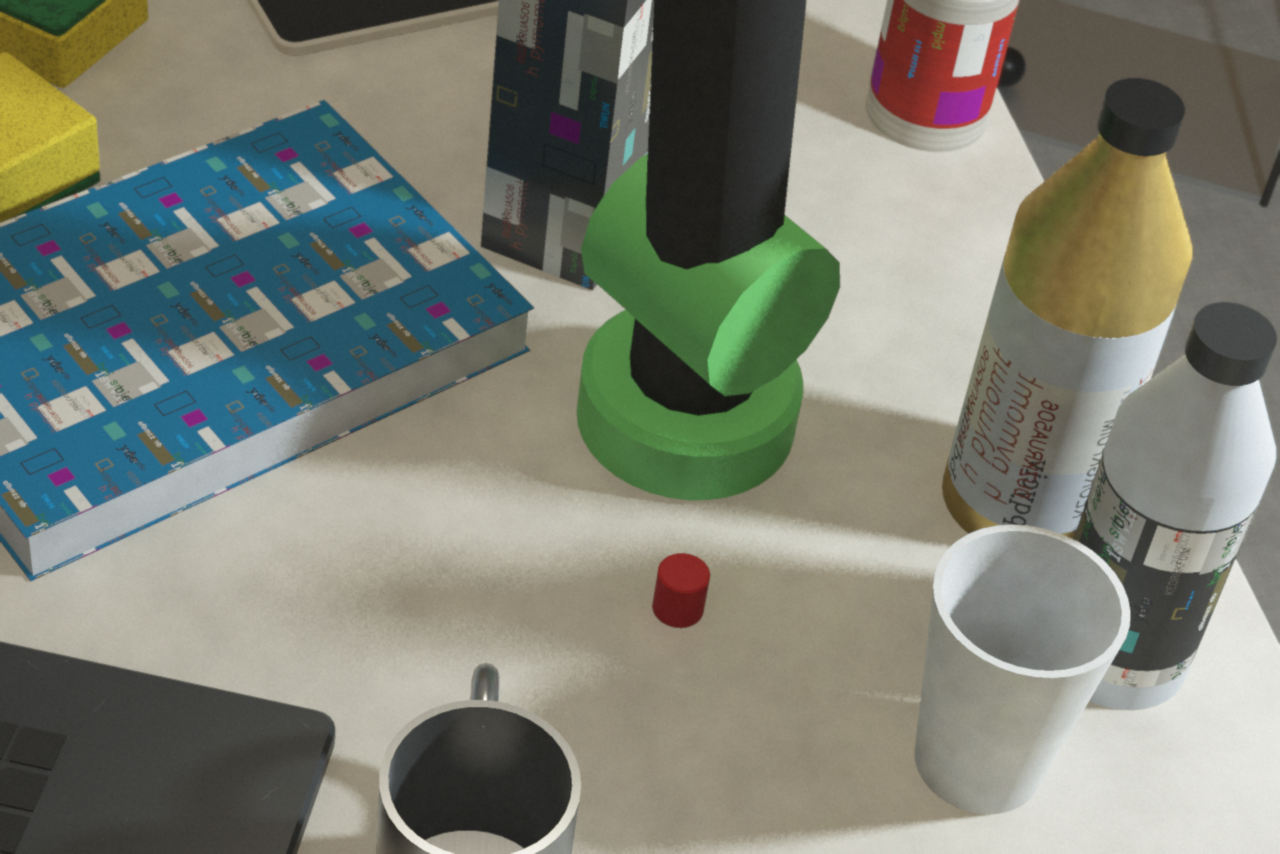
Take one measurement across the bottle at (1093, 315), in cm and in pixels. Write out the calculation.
Actual size ≈ 6.8 cm
Edge pixels: (995, 288), (1164, 336)
Size in the image = sqrt((1164 - 995)^2 + (336 - 288)^2) = 176 px
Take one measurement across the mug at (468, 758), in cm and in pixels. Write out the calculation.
Actual size ≈ 6.6 cm
Edge pixels: (383, 758), (575, 758)
Size in the image = 575 - 383 = 192 px
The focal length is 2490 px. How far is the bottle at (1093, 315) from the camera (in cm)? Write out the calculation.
Depth = focal length * actual size / size in the image = 2490 * 6.8 / 176 = 96.2 cm
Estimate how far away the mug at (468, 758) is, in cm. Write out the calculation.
Depth = focal length * actual size / size in the image = 2490 * 6.6 / 192 = 85.6 cm
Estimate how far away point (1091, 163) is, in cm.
93.8
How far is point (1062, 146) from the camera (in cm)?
260.2
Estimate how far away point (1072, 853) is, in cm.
95.0
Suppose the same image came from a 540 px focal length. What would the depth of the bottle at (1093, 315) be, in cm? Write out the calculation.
Depth = focal length * actual size / size in the image = 540 * 6.8 / 176 = 20.9 cm
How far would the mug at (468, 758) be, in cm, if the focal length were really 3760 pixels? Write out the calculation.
Depth = focal length * actual size / size in the image = 3760 * 6.6 / 192 = 129.2 cm
